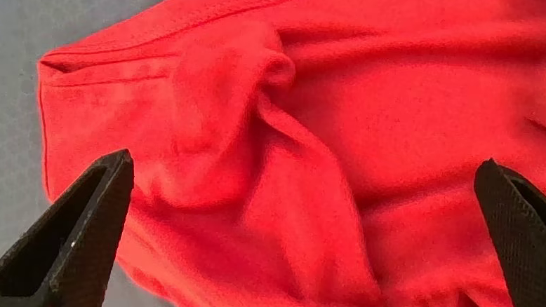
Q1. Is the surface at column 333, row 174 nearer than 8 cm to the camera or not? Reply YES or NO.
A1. NO

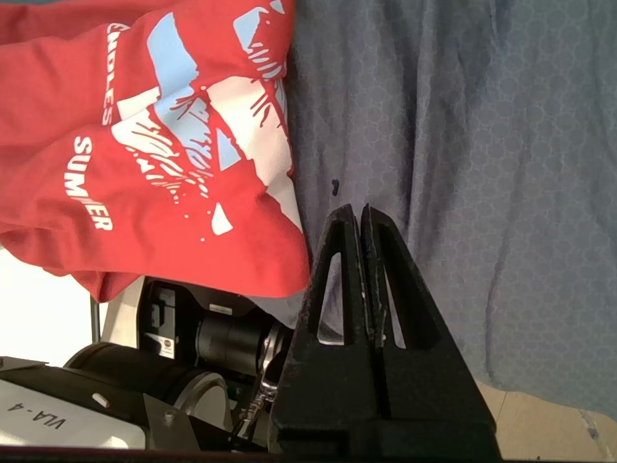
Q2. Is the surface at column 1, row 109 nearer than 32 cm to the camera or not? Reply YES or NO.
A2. YES

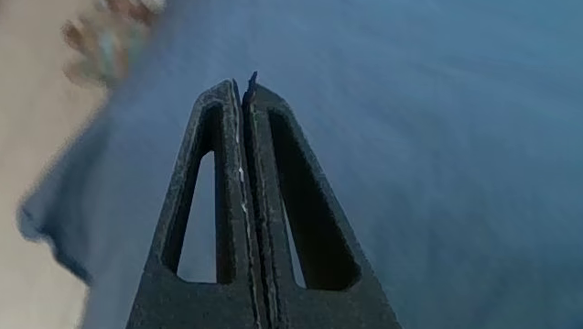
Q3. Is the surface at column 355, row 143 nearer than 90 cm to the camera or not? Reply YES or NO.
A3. YES

